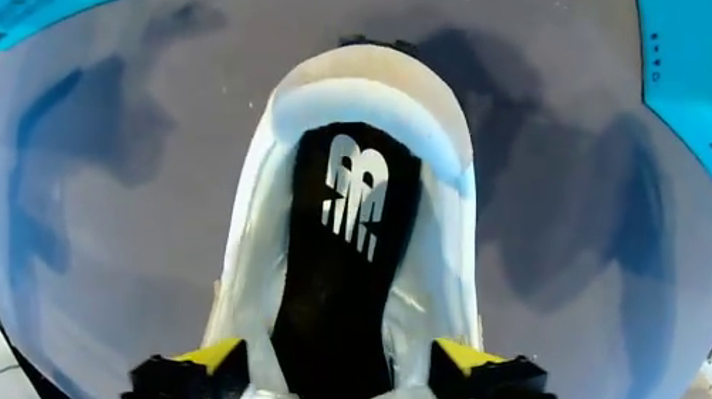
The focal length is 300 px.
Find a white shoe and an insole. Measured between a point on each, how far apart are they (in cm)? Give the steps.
White shoe: pixel (350, 267), depth ≈ 15.0 cm
Insole: pixel (356, 188), depth ≈ 13.8 cm
Offset in the image plane ≈ 3.8 cm
Depth offset = 15.0 − 13.8 = 1.2 cm
Total distance = √(offset in the image plane² + depth offset²) = √(3.8² + 1.2²) = 4.0 cm
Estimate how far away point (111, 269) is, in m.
0.220
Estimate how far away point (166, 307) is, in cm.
22.5
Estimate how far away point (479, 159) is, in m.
0.167
